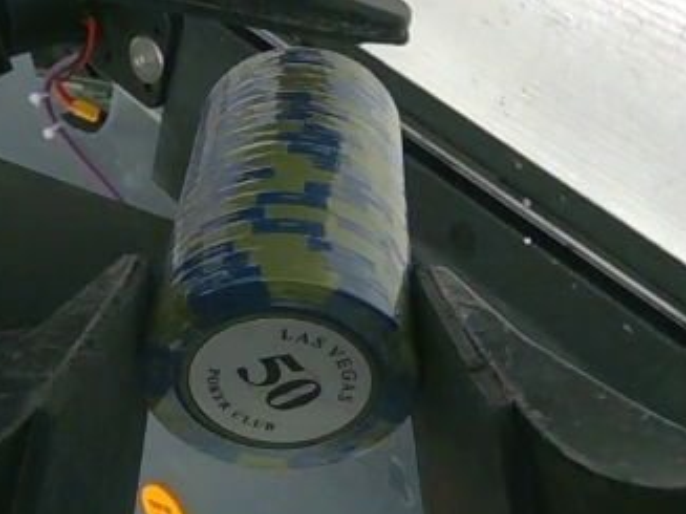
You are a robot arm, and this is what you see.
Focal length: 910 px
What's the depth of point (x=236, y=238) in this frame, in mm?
Estimated at 127 mm.

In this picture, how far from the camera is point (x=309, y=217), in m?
The camera is 0.130 m from point (x=309, y=217).

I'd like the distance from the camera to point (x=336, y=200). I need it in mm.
The camera is 135 mm from point (x=336, y=200).

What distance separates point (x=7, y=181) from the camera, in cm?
The depth is 18.0 cm.

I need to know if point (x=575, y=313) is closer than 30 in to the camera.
Yes.

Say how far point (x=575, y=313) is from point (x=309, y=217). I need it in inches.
12.6 in

